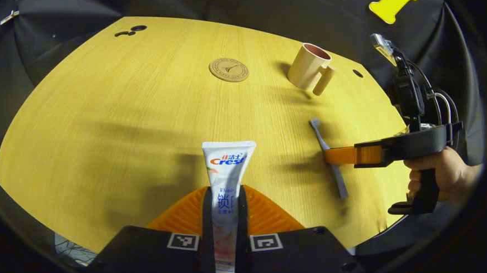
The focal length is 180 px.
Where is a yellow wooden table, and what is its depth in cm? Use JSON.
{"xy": [122, 118], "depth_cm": 24.5}
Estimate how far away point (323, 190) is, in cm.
22.7
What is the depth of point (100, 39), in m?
0.391
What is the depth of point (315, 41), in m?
0.596
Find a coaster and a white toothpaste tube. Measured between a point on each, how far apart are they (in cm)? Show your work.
Coaster: at (229, 70), depth ≈ 38.8 cm
White toothpaste tube: at (228, 168), depth ≈ 14.3 cm
Offset in the image plane ≈ 16.2 cm
Depth offset = 38.8 - 14.3 = 24.5 cm
Distance = √(offset in the image plane² + depth offset²) = √(16.2² + 24.5²) = 29.4 cm
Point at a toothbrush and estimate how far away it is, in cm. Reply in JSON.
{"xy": [339, 180], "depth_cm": 24.0}
